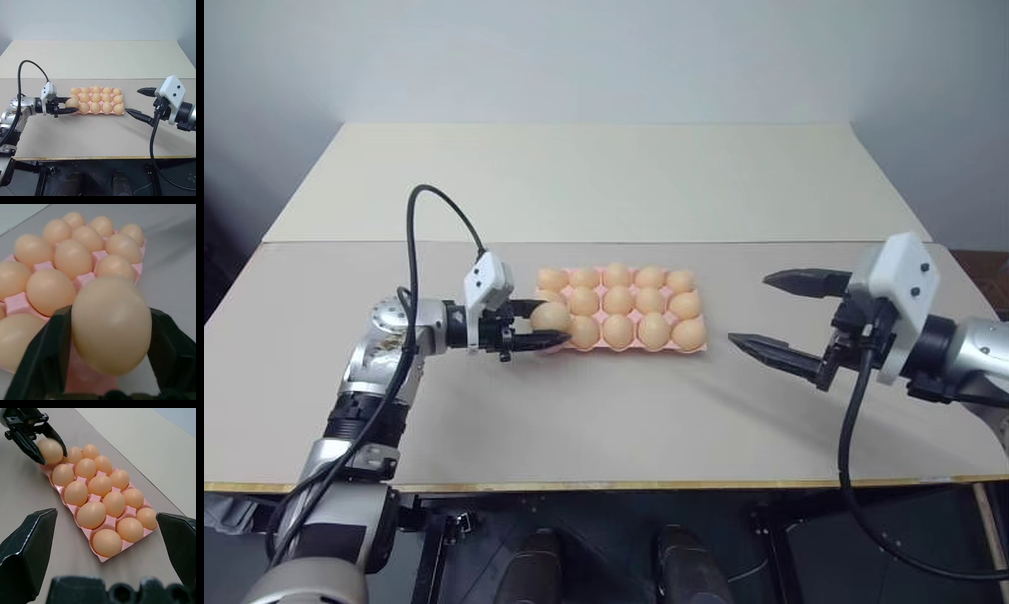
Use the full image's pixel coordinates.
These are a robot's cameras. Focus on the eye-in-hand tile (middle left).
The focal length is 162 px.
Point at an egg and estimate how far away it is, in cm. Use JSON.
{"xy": [111, 324], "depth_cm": 7.1}
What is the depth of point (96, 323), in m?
0.07
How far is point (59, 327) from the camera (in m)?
0.08
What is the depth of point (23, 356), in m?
0.07
